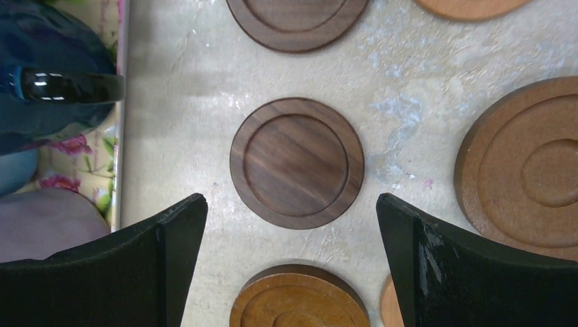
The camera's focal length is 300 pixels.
Q1. The ringed coaster seen at (x=528, y=170) or the dark brown coaster seen at (x=296, y=161): which is closer to the fingertips of the gripper?
A1. dark brown coaster

Q2. Would a person carrying the dark brown coaster seen at (x=296, y=161) over to the floral tray seen at (x=77, y=148) have to move it toward the right or the left side of the photo?
A2. left

